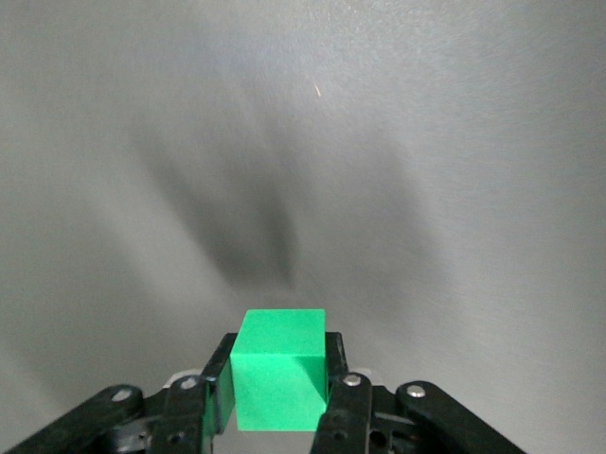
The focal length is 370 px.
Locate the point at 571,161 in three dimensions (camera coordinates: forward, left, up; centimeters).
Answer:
(17.1, -12.5, 3.3)

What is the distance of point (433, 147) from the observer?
175mm

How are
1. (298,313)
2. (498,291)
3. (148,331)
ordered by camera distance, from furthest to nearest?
(148,331) → (498,291) → (298,313)

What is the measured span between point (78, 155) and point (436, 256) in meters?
0.197

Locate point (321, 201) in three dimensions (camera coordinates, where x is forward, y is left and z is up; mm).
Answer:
(189, -8, 15)

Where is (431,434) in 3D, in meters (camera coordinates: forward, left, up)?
(0.097, -0.033, -0.054)

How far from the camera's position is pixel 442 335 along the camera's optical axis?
20.5 centimetres

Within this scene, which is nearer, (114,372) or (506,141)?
(506,141)

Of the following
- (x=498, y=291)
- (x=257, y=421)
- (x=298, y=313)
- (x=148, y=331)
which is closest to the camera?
(x=257, y=421)

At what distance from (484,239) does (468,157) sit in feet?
0.142

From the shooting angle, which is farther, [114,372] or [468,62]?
[114,372]

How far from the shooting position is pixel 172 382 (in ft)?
0.398

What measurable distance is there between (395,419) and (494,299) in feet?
0.390

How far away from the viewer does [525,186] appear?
17.7 cm

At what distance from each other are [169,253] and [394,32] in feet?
0.525

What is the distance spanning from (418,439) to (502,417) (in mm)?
153

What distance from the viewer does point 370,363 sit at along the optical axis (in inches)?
8.47

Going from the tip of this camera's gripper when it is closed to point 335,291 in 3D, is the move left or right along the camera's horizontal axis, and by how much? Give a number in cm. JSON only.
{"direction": "right", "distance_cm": 2.7}

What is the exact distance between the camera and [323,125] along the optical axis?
17.7 cm

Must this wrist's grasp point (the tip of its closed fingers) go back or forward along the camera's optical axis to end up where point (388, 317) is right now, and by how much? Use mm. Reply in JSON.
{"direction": "forward", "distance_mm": 41}

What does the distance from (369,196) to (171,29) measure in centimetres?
12.3

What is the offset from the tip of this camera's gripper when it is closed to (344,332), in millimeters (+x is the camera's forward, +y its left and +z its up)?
(46, -32, 4)

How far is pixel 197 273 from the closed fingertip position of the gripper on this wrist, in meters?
0.077

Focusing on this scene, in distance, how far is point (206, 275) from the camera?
0.682ft

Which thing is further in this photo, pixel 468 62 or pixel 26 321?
pixel 26 321

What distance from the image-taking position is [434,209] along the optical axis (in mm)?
184

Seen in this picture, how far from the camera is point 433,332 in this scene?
0.205m
